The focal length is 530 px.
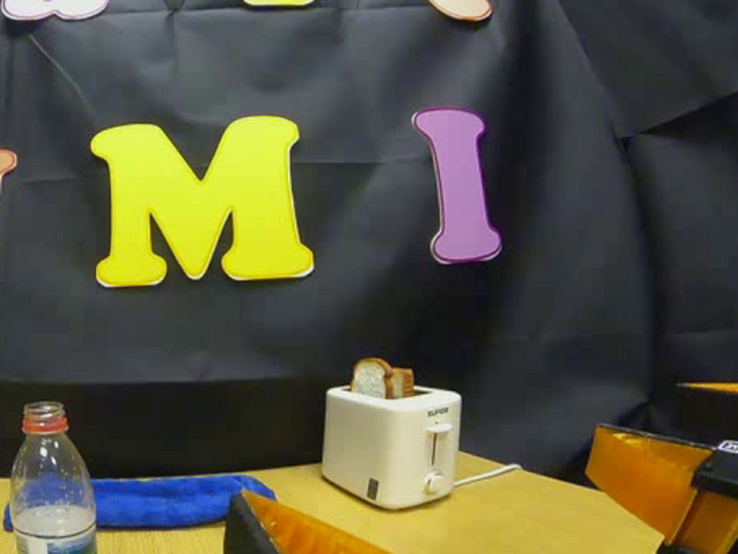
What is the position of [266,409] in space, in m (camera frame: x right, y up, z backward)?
(-0.147, -0.228, -0.761)

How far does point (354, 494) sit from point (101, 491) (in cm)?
32.5

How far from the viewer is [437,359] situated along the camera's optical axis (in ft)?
2.903

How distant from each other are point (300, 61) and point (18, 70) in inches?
20.27

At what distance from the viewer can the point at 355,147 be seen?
2.856ft

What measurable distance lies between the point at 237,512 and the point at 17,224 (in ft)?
2.447

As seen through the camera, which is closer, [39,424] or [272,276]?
[39,424]

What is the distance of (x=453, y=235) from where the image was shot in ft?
2.933

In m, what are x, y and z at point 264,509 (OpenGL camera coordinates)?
(-0.024, -0.074, -0.133)

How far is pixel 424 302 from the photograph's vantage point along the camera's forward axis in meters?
0.872

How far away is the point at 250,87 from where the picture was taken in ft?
2.740

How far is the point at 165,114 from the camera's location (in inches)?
30.53

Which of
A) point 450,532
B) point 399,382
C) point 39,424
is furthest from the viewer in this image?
point 399,382

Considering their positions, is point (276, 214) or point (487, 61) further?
point (487, 61)

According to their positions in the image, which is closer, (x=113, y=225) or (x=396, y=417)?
(x=396, y=417)

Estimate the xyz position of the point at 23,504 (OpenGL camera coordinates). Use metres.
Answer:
(-0.193, -0.162, -0.236)

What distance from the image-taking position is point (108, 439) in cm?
65.6

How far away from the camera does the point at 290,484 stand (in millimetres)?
680

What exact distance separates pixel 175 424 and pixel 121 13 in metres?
0.837

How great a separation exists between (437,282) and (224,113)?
471 mm

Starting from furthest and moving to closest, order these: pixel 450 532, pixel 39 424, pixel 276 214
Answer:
pixel 276 214 → pixel 450 532 → pixel 39 424

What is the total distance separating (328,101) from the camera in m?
0.872

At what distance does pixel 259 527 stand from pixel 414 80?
3.136ft
